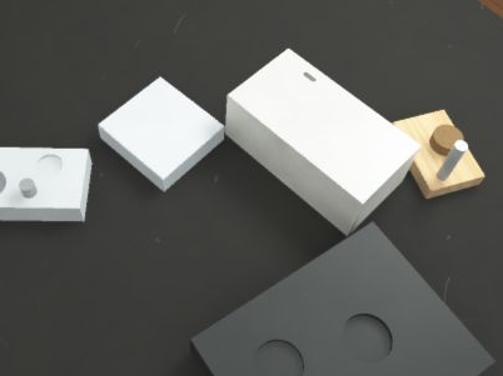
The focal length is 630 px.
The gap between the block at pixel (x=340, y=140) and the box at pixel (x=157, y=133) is 0.5 cm.
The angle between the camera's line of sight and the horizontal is 60°.
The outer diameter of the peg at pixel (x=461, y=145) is 1.0 cm.
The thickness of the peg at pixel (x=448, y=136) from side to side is 2.6 cm.
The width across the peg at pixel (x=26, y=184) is 1.2 cm.
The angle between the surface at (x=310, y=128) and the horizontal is 0°.
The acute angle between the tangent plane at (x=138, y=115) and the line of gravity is 90°.
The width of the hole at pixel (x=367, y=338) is 3.5 cm.
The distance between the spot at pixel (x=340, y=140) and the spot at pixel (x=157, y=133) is 15.3 cm.
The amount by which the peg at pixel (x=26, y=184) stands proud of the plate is 1.2 cm.
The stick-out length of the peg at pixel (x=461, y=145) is 4.5 cm.
